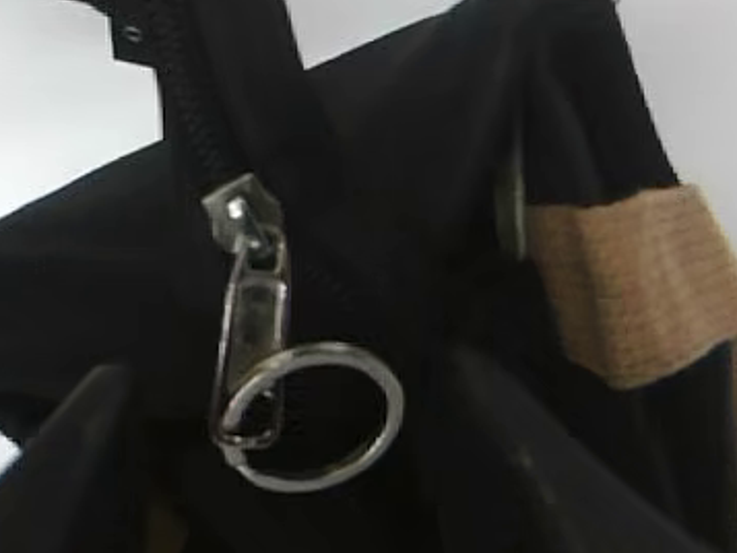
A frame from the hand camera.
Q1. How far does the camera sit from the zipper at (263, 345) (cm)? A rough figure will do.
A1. 14 centimetres.

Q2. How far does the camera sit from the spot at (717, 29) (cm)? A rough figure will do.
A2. 33 centimetres.

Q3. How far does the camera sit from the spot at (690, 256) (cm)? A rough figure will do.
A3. 17 centimetres.

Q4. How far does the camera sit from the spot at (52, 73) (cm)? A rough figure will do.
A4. 32 centimetres.

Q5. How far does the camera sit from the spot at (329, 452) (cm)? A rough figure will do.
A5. 15 centimetres.

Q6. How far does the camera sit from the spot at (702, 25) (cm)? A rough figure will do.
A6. 33 centimetres.

